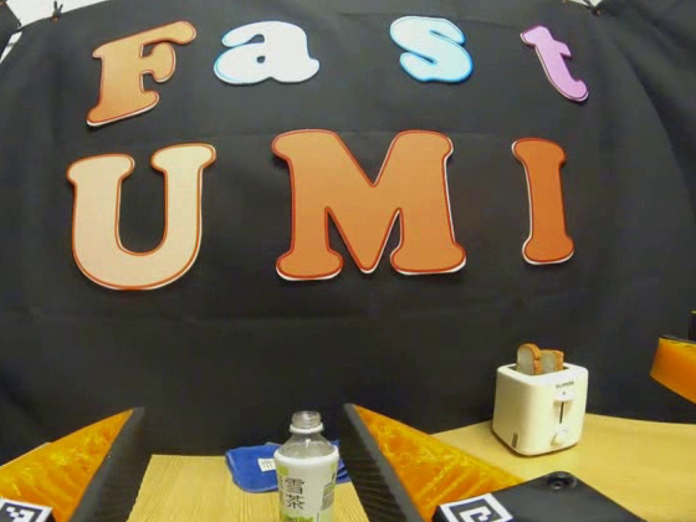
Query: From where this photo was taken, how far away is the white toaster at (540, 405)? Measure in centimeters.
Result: Around 56.3 cm.
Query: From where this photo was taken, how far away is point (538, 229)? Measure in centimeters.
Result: Around 77.8 cm.
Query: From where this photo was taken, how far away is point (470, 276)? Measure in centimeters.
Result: Around 74.7 cm.
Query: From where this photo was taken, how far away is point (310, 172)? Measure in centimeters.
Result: Around 71.4 cm.
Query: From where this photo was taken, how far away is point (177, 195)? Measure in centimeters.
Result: Around 67.3 cm.
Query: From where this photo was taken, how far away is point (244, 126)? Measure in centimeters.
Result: Around 73.7 cm.
